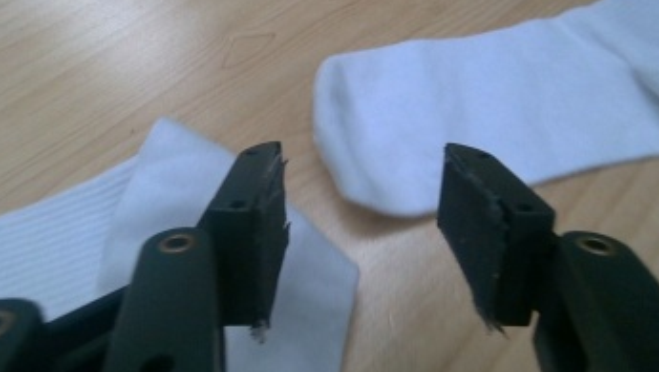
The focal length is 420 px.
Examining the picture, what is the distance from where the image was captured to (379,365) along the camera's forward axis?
0.431 feet

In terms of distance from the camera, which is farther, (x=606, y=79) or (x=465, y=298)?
(x=606, y=79)

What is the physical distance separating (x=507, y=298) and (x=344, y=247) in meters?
0.075

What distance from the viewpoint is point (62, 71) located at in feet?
0.633

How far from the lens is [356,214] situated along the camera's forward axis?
15.6 cm

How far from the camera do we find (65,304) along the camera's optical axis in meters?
0.142

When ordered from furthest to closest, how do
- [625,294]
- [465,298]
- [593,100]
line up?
[593,100], [465,298], [625,294]

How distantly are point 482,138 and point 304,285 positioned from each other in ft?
0.314

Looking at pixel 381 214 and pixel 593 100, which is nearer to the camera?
pixel 381 214

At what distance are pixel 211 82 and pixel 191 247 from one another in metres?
0.131

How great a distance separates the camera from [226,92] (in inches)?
7.30

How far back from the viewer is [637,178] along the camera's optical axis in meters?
0.161

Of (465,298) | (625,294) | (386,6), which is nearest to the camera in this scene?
(625,294)

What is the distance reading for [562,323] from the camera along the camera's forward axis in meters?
0.071

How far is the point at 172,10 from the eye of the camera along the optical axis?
0.693ft

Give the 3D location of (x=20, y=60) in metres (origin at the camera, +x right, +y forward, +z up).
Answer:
(-0.146, 0.197, 0.060)

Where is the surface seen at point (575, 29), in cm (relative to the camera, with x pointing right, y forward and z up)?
(12.1, 20.0, 7.7)

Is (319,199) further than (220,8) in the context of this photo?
No

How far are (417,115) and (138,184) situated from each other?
112 mm

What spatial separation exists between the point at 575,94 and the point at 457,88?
0.053 metres

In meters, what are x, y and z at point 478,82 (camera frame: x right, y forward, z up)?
(0.067, 0.185, 0.046)

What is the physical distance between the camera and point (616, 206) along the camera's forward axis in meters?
0.156

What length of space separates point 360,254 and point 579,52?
14.6 centimetres
